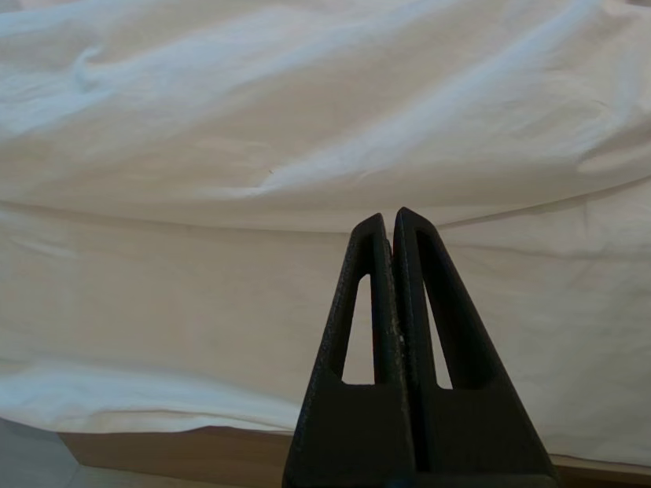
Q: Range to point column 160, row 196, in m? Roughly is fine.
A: Somewhere near 0.37 m.
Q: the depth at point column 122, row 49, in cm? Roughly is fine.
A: That's 37 cm.
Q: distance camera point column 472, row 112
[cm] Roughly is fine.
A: 32 cm or so.
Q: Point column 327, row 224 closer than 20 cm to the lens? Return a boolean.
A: False
